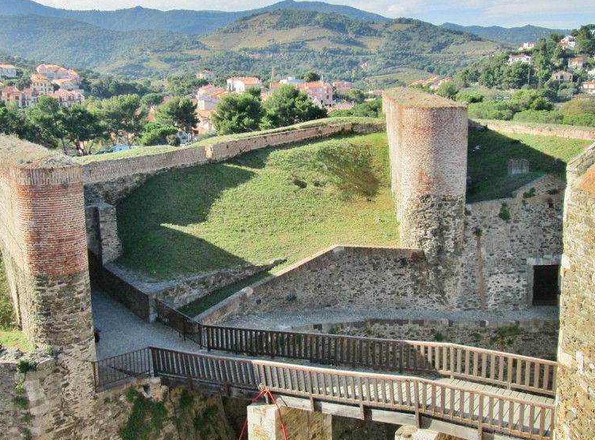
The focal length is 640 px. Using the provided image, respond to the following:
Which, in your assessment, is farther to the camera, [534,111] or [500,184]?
[534,111]

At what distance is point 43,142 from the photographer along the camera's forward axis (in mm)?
41246

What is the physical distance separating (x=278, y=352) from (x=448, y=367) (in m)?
3.33

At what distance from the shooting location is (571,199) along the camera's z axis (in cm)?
768

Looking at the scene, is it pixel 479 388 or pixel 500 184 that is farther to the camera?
pixel 500 184

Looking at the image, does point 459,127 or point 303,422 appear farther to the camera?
point 459,127

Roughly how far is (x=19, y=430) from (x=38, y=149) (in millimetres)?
5191

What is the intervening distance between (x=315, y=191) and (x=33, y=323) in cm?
1289

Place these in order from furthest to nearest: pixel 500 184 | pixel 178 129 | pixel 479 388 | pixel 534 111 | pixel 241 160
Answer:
pixel 178 129 → pixel 534 111 → pixel 241 160 → pixel 500 184 → pixel 479 388

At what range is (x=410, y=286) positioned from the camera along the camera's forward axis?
57.6 feet

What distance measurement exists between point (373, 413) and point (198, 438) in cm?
391

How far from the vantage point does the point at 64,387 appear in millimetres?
10980

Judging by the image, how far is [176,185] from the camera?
21331mm

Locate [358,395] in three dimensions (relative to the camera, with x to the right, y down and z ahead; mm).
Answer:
(993, 2891, 10522)

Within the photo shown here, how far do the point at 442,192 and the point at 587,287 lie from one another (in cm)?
977

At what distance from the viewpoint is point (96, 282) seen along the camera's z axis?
17385 mm

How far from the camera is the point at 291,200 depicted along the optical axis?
2149cm

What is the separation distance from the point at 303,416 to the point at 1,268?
7650 millimetres

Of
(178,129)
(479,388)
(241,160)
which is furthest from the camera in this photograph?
(178,129)

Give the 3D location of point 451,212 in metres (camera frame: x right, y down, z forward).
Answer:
(4.08, -0.19, 17.09)

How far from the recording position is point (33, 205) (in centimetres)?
1044

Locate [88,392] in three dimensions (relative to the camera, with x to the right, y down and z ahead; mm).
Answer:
(-3717, 3066, 11268)

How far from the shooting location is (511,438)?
368 inches
